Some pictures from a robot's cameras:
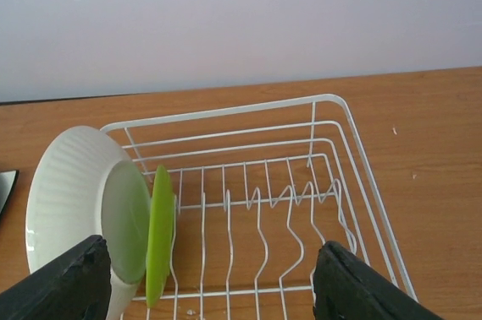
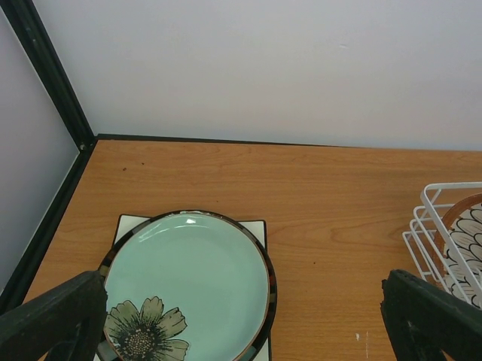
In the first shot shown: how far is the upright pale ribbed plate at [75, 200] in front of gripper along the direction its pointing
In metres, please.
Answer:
0.144 meters.
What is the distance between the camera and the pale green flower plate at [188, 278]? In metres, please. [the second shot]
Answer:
0.374 meters.
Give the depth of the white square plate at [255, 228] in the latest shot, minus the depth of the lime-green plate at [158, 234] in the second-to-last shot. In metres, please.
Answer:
0.126 meters.
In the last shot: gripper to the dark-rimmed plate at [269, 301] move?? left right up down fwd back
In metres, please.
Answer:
0.033 meters to the right; 0.200 meters down; 0.182 meters forward.
